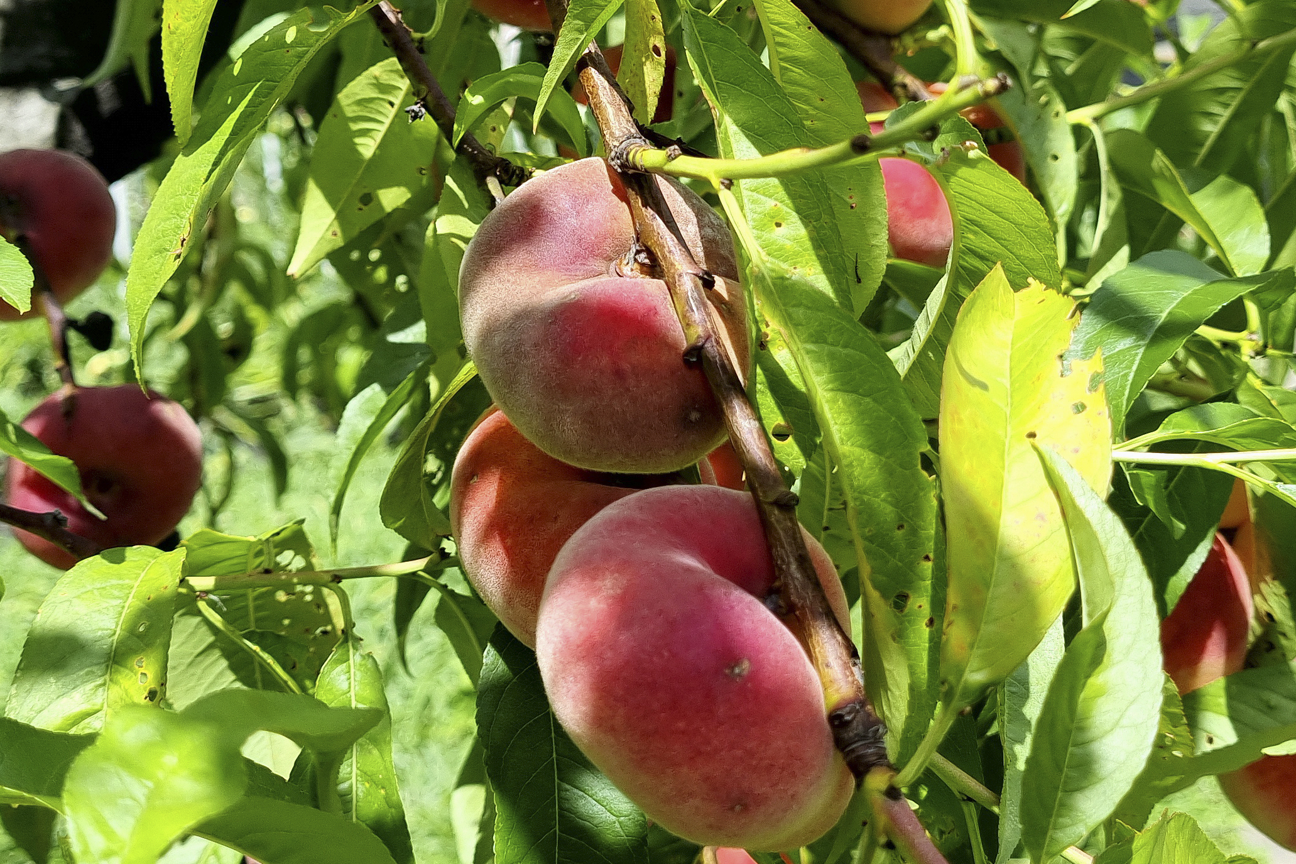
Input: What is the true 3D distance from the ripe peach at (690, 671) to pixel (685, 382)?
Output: 61 mm
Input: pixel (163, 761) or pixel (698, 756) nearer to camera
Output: pixel (163, 761)
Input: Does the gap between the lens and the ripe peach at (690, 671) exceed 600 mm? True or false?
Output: false
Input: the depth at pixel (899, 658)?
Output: 337 mm
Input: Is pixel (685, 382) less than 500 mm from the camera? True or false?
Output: true
